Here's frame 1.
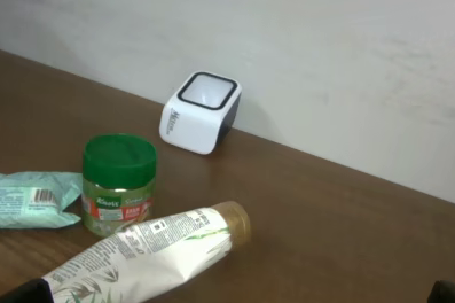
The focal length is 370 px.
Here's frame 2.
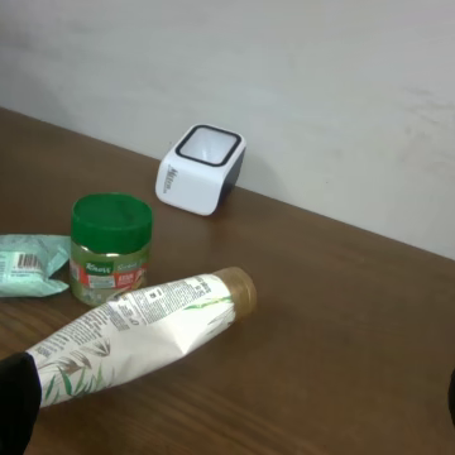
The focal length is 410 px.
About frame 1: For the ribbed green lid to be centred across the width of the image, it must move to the right.
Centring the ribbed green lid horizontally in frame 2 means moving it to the right.
